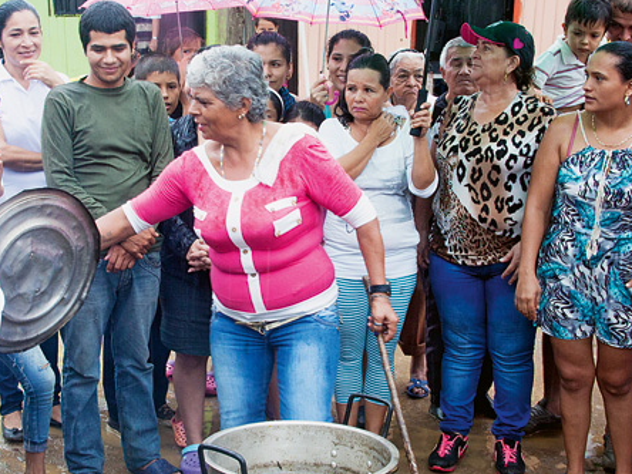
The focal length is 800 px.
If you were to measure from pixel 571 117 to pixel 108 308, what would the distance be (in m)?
2.28

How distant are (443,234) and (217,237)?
1599 mm

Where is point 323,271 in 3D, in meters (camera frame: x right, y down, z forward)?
(0.03, 0.13, 3.00)

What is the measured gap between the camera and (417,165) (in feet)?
13.0

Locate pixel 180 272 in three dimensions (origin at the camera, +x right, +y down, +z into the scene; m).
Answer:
(-0.68, 0.18, 3.93)

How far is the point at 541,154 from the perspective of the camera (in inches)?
148

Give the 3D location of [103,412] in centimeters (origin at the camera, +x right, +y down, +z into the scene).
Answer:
(-127, 104, 467)

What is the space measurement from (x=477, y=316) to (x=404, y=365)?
1.61 metres

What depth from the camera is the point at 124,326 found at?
12.0 feet

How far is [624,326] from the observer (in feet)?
11.9

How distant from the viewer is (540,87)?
4.75 meters

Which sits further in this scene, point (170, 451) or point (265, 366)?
point (170, 451)

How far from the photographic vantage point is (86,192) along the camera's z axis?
139 inches

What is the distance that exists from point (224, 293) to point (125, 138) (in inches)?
40.5

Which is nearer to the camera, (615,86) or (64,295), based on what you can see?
(64,295)

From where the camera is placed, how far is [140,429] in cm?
379

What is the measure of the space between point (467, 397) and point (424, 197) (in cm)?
108

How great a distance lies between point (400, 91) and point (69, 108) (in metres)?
1.84

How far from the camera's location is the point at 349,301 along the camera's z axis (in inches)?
154

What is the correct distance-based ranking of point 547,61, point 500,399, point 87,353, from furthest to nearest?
point 547,61 → point 500,399 → point 87,353

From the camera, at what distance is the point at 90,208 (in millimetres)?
3478

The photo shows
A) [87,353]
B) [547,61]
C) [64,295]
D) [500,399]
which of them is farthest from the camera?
[547,61]

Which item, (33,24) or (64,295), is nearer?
(64,295)
